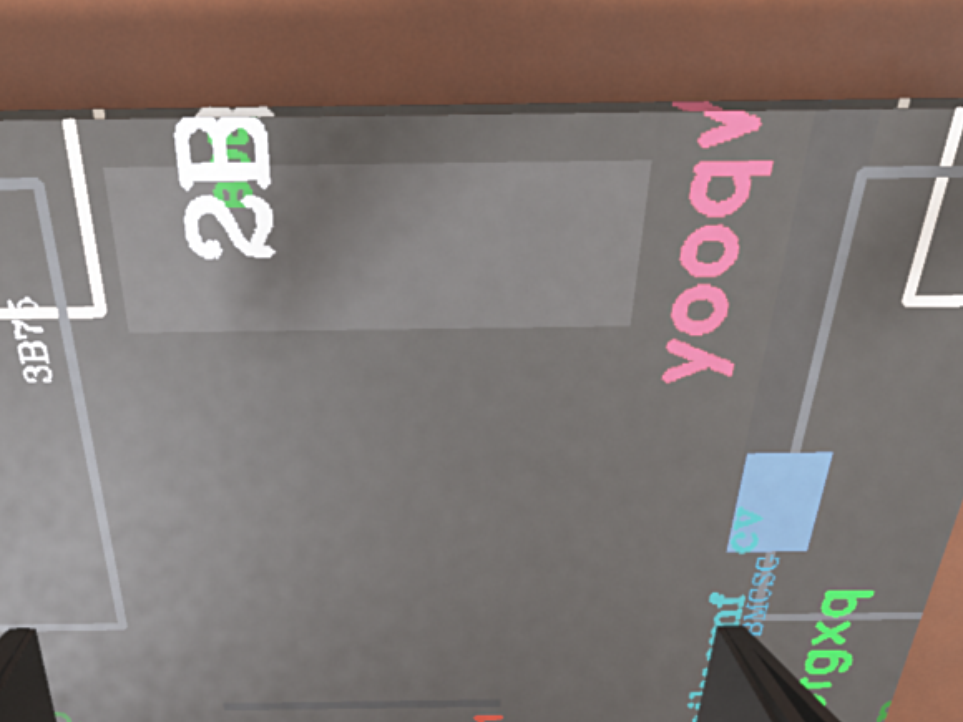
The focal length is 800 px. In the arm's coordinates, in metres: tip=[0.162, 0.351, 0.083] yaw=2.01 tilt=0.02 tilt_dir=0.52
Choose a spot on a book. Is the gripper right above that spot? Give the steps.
Book: pixel (367, 445)
Where the gripper would land: (376, 505)
Gap right in the image: about -0.001 m
Gap up in the image: about 0.013 m
Image right, in the arm's axes = (cos(yaw), sin(yaw)) = (cos(2.01), sin(2.01)) = (-0.425, 0.905)
Image up, in the arm's axes = (-sin(yaw), cos(yaw)) = (-0.905, -0.425)
Move = gap right * image right + gap up * image up = -0.001 * (-0.425, 0.905) + 0.013 * (-0.905, -0.425) = (-0.011, -0.006) m
New position = tip + move = (0.162, 0.351) + (-0.011, -0.006) = (0.151, 0.345) m
Distance to move = sqrt((-0.011)^2 + (-0.006)^2) = 0.013 m
Lined up (within 0.02 m)? 0.013 < 0.02, so yes
